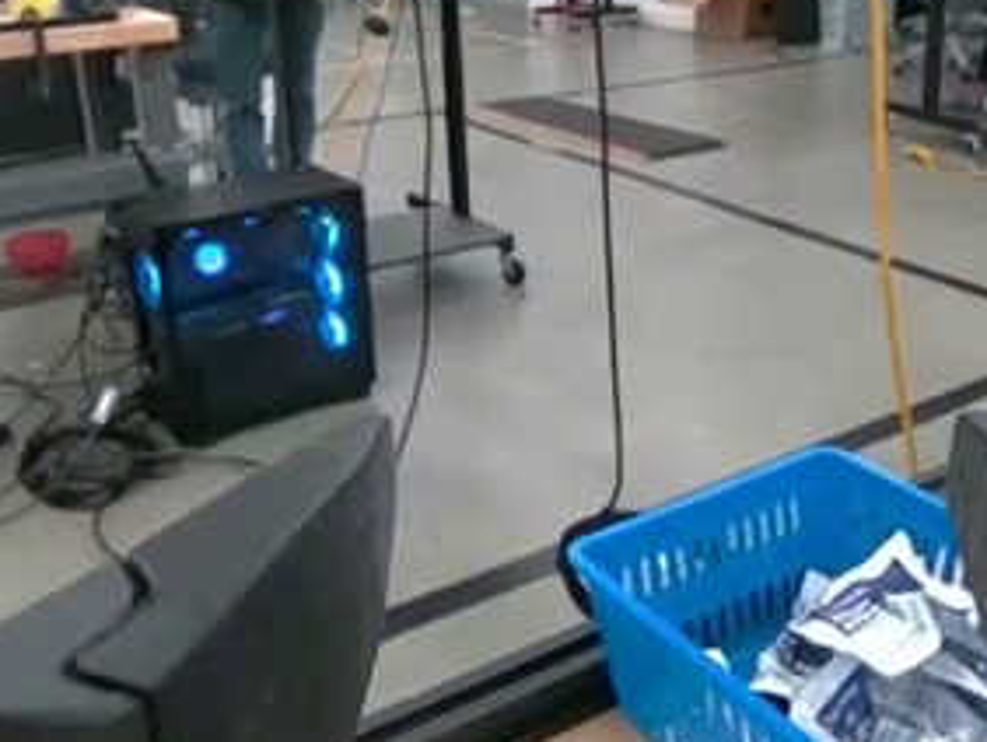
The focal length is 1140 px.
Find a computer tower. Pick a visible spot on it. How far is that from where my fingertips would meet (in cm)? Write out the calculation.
Where the fingertips would meet: at (667, 451), depth ≈ 11.0 cm
Computer tower: at (246, 246), depth ≈ 217.7 cm
Ahead = object depth − fingertip depth = 217.7 − 11.0 = 206.7 cm
Right of the fingertips ≈ -61.6 cm
Down from the fingertips ≈ -3.0 cm
Distance = √(ahead² + right² + down²) = √(206.7² + (-61.6)² + (-3.0)²) = 215.7 cm
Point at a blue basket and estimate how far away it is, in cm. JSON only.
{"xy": [698, 572], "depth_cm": 35.2}
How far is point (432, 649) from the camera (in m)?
1.54
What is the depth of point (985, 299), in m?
2.61
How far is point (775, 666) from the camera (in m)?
0.33
